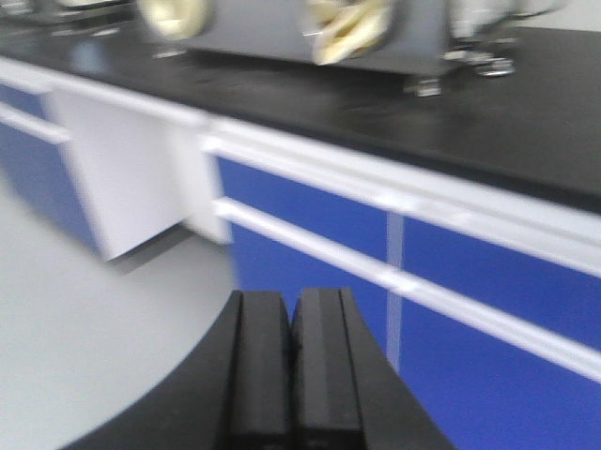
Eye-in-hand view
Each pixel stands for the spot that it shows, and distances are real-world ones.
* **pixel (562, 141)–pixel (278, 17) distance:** 483 millimetres
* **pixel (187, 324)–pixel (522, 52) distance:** 1116 millimetres
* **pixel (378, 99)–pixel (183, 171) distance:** 1067 millimetres
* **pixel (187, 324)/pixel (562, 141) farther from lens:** pixel (187, 324)
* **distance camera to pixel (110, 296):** 1539 millimetres
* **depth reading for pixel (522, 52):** 816 millimetres
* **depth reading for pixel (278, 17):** 788 millimetres
